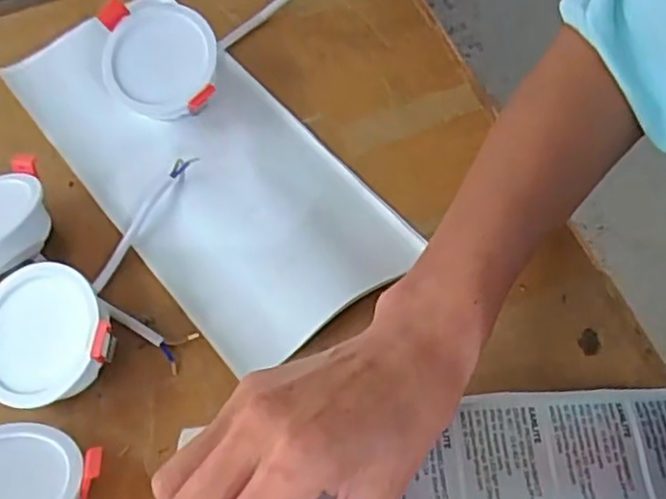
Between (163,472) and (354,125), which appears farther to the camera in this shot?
(354,125)

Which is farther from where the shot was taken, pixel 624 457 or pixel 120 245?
pixel 120 245

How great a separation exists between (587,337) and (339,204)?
0.512 ft

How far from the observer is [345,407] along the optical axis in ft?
0.76

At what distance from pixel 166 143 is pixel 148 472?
20.6 centimetres

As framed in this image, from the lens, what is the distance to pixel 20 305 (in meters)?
0.34

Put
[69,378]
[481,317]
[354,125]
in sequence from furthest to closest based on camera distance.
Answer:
[354,125], [69,378], [481,317]

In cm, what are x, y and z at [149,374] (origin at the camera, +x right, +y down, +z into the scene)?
(-9.6, 6.6, 35.1)

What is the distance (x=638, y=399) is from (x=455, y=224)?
124mm

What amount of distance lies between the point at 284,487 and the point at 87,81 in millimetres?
335

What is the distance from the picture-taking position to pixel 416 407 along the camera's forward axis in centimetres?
24.5

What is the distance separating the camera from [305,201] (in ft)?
1.32

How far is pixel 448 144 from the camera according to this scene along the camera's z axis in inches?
16.84

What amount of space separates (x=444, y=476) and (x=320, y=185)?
19.0 centimetres

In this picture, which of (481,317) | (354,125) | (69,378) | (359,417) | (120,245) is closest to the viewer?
(359,417)

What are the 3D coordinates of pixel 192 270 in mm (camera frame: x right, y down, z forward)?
(-79, 13, 381)

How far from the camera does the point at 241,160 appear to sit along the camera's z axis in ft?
1.38

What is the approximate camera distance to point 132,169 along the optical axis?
423mm

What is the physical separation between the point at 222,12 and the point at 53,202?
7.53 inches

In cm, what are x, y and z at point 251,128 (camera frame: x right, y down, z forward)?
(-5.1, -7.5, 44.0)

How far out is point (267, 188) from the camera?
406 millimetres

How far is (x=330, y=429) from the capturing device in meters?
0.22

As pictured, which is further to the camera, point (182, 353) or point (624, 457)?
point (182, 353)
